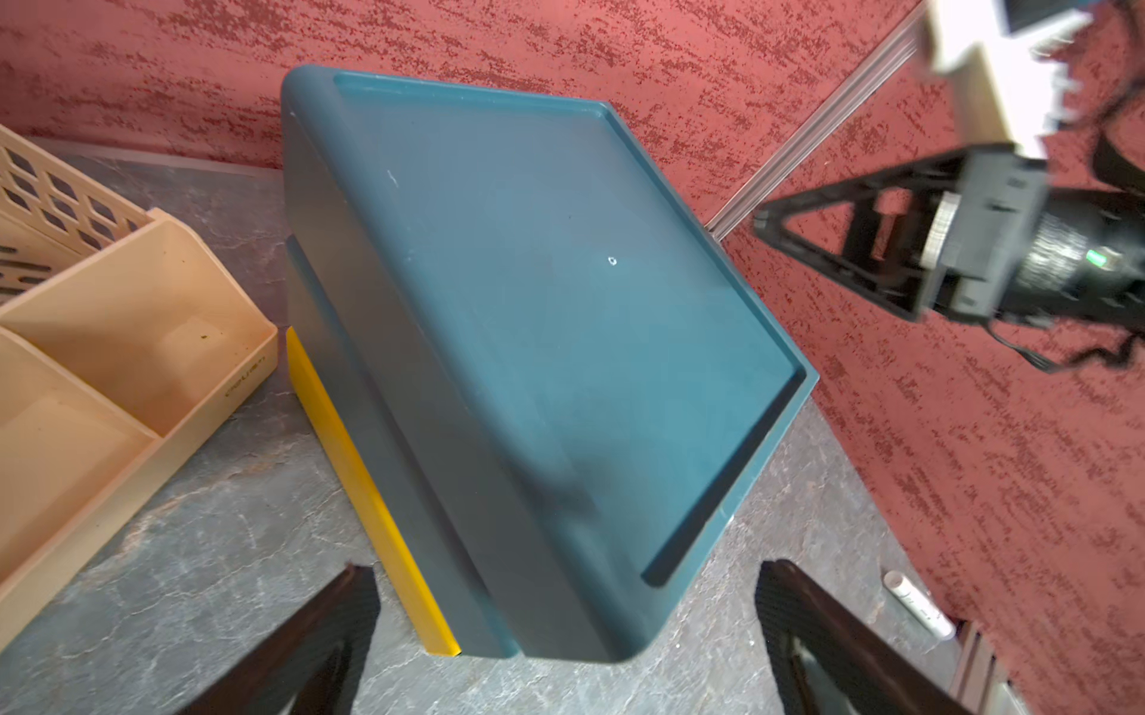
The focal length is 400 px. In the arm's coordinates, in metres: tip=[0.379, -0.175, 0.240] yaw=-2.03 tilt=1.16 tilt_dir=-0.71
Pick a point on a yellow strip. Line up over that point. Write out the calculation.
Yellow strip: pixel (431, 627)
Spot straight below the gripper: (391, 636)
Offset right in the picture ≈ 0.011 m
Offset up in the picture ≈ 0.002 m
Picture right, in the arm's axes = (cos(yaw), sin(yaw)) = (cos(-2.03), sin(-2.03)) = (-0.443, -0.896)
Picture up, in the arm's axes = (-sin(yaw), cos(yaw)) = (0.896, -0.443)
Move = offset right × picture right + offset up × picture up = 0.011 × (-0.443, -0.896) + 0.002 × (0.896, -0.443) = (-0.003, -0.011) m
Target = tip + move = (0.379, -0.175) + (-0.003, -0.011) = (0.376, -0.186) m
Distance to move = √((-0.003)² + (-0.011)²) = 0.011 m
Lined up before the move (within 0.02 m)? 0.011 < 0.02, so yes
